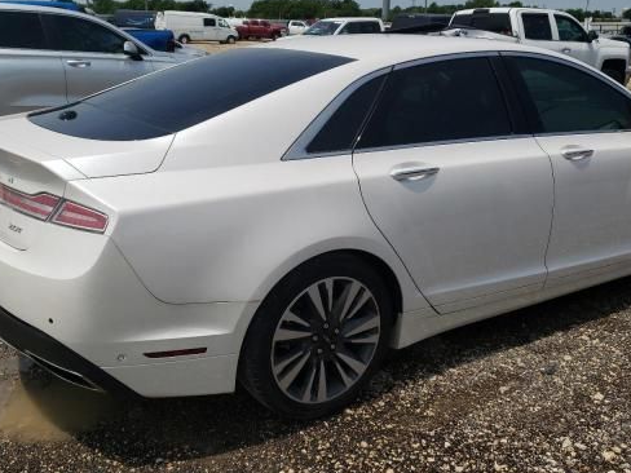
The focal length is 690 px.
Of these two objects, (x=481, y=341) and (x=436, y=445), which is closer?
(x=436, y=445)

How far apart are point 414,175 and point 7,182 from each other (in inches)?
64.6

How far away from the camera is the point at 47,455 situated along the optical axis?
2.73 m

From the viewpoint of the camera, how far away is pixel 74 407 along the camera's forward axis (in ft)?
10.0

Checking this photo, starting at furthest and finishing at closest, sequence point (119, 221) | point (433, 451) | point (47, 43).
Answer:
point (47, 43) > point (433, 451) > point (119, 221)

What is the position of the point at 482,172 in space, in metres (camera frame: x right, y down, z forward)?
(0.77, -0.29, 3.18)

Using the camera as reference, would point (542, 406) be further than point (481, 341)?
No

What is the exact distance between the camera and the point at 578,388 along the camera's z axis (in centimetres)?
324

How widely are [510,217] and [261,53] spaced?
148 cm

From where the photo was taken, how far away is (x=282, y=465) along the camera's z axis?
2673mm

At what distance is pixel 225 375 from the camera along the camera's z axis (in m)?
2.63

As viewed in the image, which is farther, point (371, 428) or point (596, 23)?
point (596, 23)

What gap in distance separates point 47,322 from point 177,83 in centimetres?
136

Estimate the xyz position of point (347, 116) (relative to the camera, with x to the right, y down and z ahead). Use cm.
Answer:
(13, -50, 292)

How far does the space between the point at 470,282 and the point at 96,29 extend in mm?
6452

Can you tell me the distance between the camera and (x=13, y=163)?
8.74 feet

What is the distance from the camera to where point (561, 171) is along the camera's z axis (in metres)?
3.47

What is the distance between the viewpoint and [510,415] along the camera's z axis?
118 inches

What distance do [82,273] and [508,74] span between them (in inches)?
90.7

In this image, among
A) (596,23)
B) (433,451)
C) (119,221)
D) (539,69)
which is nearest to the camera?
(119,221)

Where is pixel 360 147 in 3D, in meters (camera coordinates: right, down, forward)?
(0.19, -0.37, 2.92)

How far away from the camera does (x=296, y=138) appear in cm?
278

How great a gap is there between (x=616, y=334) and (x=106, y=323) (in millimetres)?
2772
